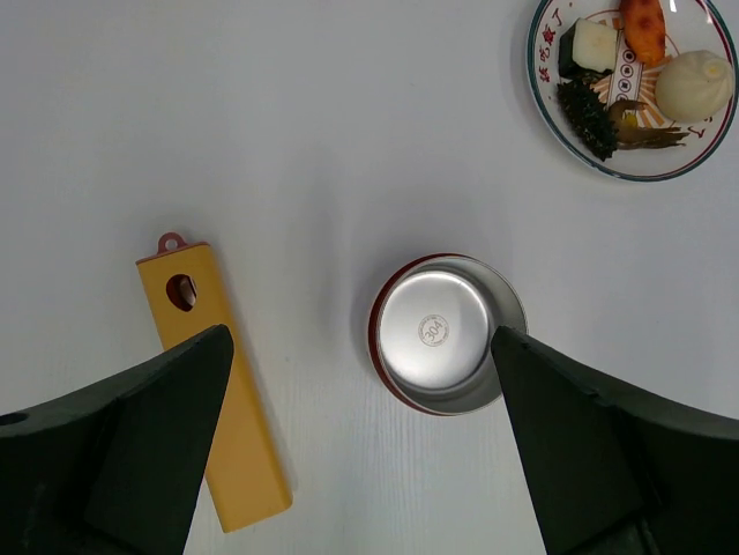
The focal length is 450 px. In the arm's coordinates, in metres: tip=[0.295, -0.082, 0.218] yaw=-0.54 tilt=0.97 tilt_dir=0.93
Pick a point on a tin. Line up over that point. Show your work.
Tin: at (448, 333)
Where the gripper would land: (330, 332)
Error right in the image ~ 0.095 m
Error up in the image ~ 0.000 m
Image right, in the arm's axes = (cos(yaw), sin(yaw)) = (cos(-0.54), sin(-0.54)) = (0.858, -0.514)
Image up, in the arm's axes = (-sin(yaw), cos(yaw)) = (0.514, 0.858)
Move = error right * image right + error up * image up = 0.095 * (0.858, -0.514) + 0.000 * (0.514, 0.858) = (0.082, -0.049) m
Goal = tip + move = (0.295, -0.082) + (0.082, -0.049) = (0.377, -0.131) m
Length of the move = sqrt(0.082**2 + (-0.049)**2) = 0.096 m
Lined up already (within 0.02 m)? 0.096 >= 0.02, so no
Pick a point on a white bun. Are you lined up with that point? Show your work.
White bun: at (694, 83)
Where the gripper would land: (330, 332)
Error right in the image ~ 0.295 m
Error up in the image ~ 0.207 m
Image right, in the arm's axes = (cos(yaw), sin(yaw)) = (cos(-0.54), sin(-0.54)) = (0.858, -0.514)
Image up, in the arm's axes = (-sin(yaw), cos(yaw)) = (0.514, 0.858)
Move = error right * image right + error up * image up = 0.295 * (0.858, -0.514) + 0.207 * (0.514, 0.858) = (0.360, 0.026) m
Goal = tip + move = (0.295, -0.082) + (0.360, 0.026) = (0.655, -0.056) m
Length of the move = sqrt(0.360**2 + 0.026**2) = 0.361 m
Lined up (within 0.02 m)? 0.361 >= 0.02, so no
